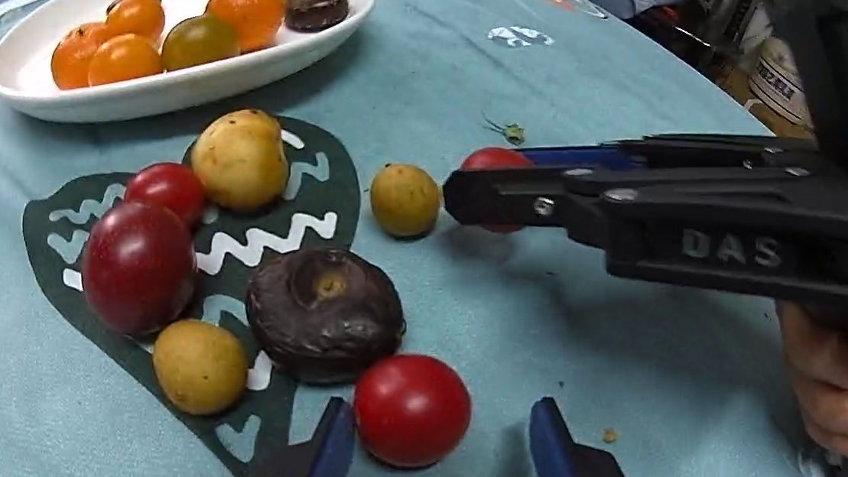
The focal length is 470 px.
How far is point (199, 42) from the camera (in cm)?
17.4
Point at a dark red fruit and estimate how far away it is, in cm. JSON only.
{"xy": [170, 183], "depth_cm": 14.2}
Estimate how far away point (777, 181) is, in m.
0.084
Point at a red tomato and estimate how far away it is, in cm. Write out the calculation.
Location: (411, 404)
Edge pixels: (354, 411), (471, 411)
Apparent size = 471 − 354 = 117 px
Real size ≈ 3.0 cm
Depth = focal length × real size / apparent size = 470 × 3.0 / 117 = 12.1 cm
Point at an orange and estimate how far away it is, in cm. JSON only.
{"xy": [127, 56], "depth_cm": 16.2}
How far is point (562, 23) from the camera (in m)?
0.357
